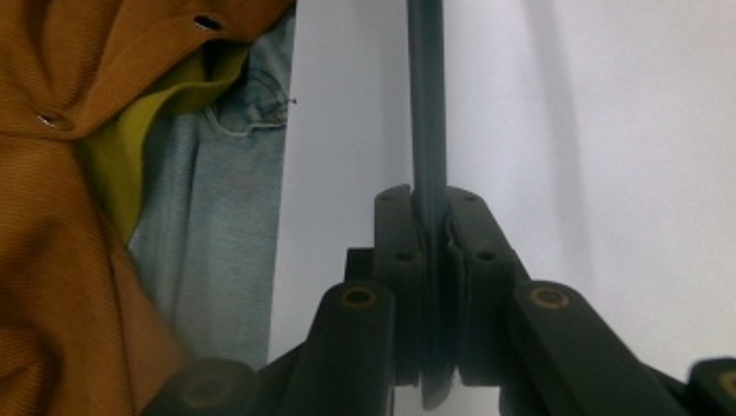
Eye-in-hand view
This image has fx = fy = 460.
| 3D distance between the paintbrush at pixel (424, 91) and the surface at (385, 155) | 2.8 in |
| the paintbrush at pixel (424, 91) depth value | 3.4 in |
| the surface at (479, 309) z-depth | 3.0 in |
